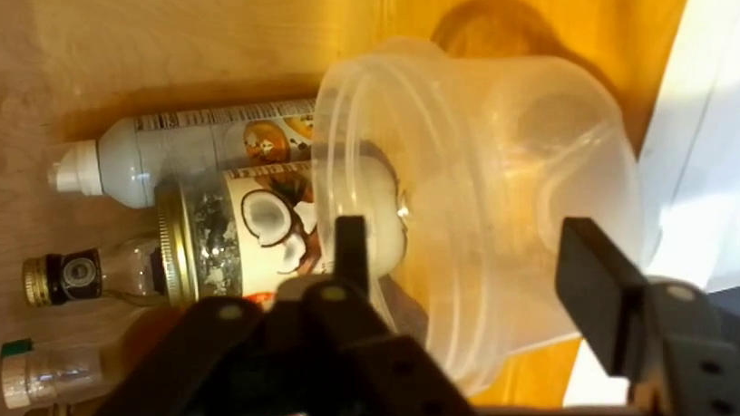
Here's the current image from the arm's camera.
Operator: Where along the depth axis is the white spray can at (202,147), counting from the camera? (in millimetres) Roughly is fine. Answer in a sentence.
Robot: Its depth is about 385 mm.
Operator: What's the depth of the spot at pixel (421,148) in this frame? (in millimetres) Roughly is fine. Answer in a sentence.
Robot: That's 186 mm.
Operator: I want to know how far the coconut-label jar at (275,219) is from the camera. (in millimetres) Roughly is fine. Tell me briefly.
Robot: Somewhere near 350 mm.
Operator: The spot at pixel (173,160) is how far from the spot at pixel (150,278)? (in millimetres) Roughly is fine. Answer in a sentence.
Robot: That's roughly 74 mm.
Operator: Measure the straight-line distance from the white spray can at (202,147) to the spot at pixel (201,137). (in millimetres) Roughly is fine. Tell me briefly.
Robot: Close to 7 mm.
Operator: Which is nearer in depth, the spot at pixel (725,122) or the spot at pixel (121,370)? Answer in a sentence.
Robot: The spot at pixel (725,122) is in front.
